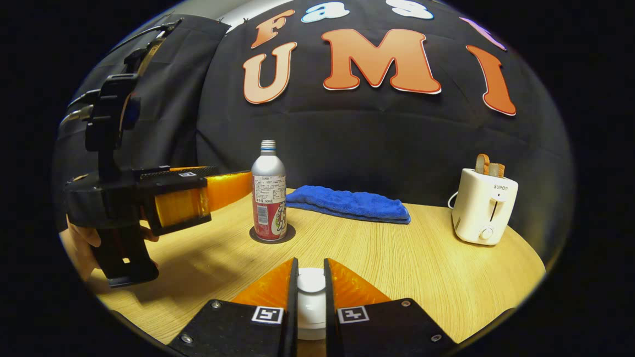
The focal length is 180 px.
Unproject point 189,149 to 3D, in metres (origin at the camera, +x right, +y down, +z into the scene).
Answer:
(-0.763, -0.207, 0.846)

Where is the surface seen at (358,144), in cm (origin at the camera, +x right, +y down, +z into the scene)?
(12.9, -12.1, 53.7)

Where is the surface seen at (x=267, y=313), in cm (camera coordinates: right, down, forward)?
(-2.4, 7.5, 5.9)

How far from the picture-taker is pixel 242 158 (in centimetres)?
75.5

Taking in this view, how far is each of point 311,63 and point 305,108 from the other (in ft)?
0.721

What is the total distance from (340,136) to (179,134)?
2.966 ft

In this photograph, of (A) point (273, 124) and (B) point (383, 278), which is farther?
(A) point (273, 124)

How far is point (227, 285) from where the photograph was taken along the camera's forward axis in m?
0.177

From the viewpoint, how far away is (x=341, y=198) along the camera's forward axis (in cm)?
50.7

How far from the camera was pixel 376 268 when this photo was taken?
234mm

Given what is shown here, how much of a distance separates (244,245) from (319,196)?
0.264 m

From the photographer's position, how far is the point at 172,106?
672mm

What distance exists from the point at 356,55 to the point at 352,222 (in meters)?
0.595

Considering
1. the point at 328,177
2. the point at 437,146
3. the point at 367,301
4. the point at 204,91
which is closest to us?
the point at 367,301

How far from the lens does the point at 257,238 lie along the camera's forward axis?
317mm

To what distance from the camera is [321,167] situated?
61.0cm

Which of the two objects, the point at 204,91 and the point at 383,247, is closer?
the point at 383,247

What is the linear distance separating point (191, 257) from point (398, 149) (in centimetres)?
59.0

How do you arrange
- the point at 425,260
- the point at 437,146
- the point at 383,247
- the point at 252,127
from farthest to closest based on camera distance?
1. the point at 252,127
2. the point at 437,146
3. the point at 383,247
4. the point at 425,260

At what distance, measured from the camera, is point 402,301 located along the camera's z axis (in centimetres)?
6.4

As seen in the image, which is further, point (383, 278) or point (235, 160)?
point (235, 160)

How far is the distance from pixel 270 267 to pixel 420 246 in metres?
0.281

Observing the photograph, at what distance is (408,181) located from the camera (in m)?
0.497
